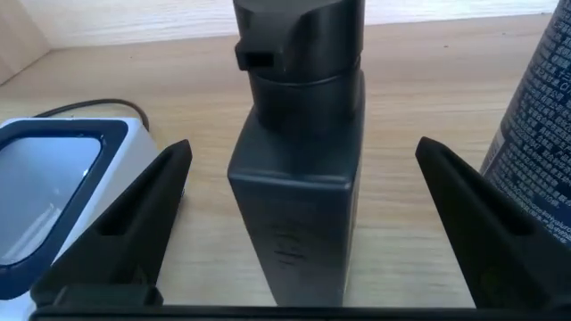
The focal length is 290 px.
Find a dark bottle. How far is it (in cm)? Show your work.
Pixel: (294, 166)
Edges: (235, 149), (359, 154)
Span in the image = √((359 − 235)² + (154 − 149)²) = 124 px
Actual span ≈ 3.5 cm
Depth = focal length × actual span / span in the image = 290 × 3.5 / 124 = 8.2 cm
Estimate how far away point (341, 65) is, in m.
0.067
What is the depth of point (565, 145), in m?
0.101
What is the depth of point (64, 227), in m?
0.119
